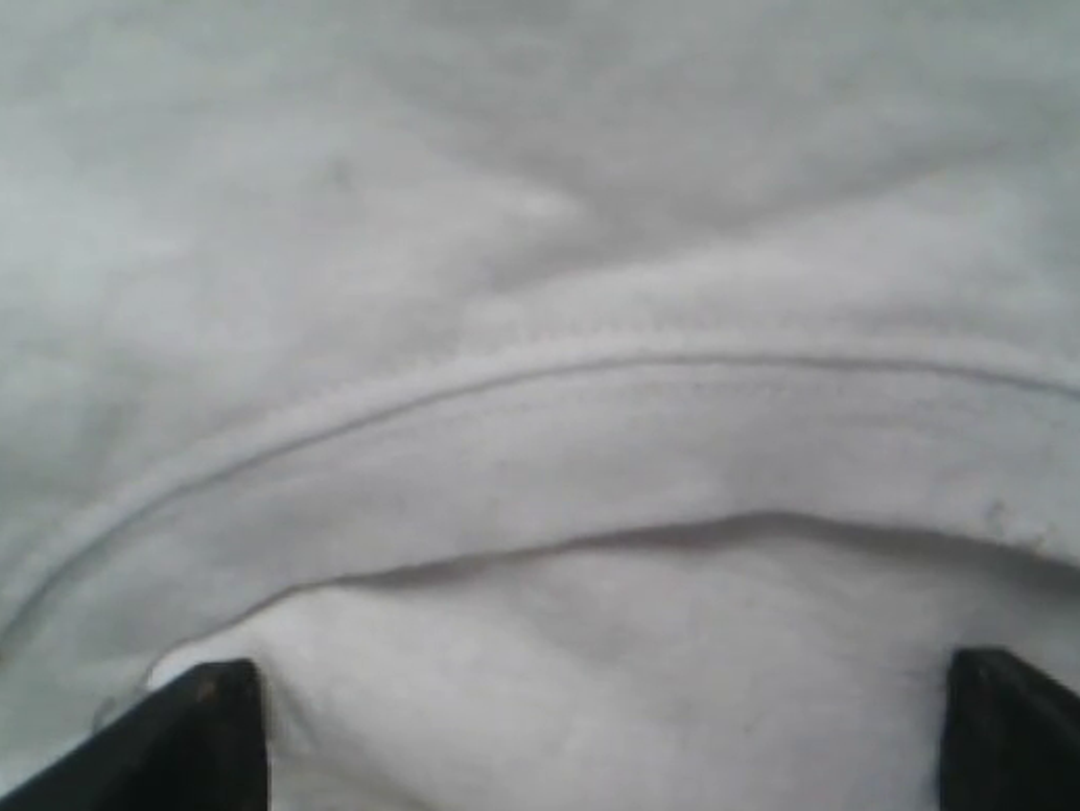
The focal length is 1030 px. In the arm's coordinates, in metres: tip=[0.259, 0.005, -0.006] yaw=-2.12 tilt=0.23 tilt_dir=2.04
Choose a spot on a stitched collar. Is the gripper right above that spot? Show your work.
Stitched collar: at (617, 450)
Spot straight below the gripper: (608, 709)
Gap right in the image ≈ 0.000 m
Gap up in the image ≈ 0.035 m
Image right, in the arm's axes = (cos(yaw), sin(yaw)) = (cos(-2.12), sin(-2.12)) = (-0.522, -0.853)
Image up, in the arm's axes = (-sin(yaw), cos(yaw)) = (0.853, -0.522)
Move = gap right × image right + gap up × image up = 0.000 × (-0.522, -0.853) + 0.035 × (0.853, -0.522) = (0.030, -0.018) m
New position = tip + move = (0.259, 0.005) + (0.030, -0.018) = (0.289, -0.013) m
Length of the move = √(0.030² + (-0.018)²) = 0.035 m
Lined up (within 0.02 m)? 0.035 ≥ 0.02, so no
